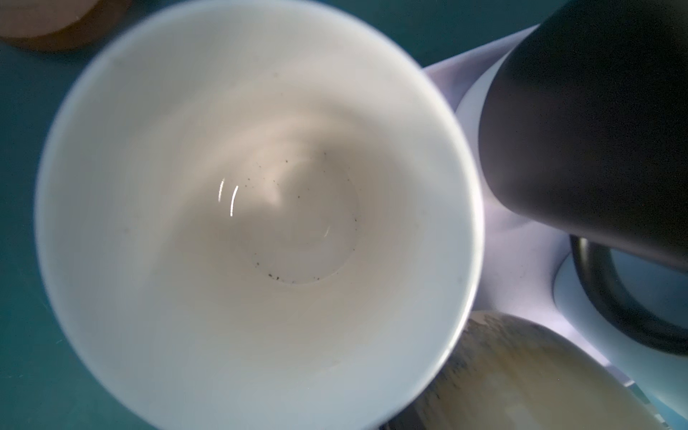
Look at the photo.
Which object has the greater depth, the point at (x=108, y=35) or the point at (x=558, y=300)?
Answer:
The point at (x=558, y=300).
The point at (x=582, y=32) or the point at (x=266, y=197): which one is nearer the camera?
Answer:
The point at (x=582, y=32).
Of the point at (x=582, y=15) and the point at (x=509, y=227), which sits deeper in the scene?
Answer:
The point at (x=509, y=227).
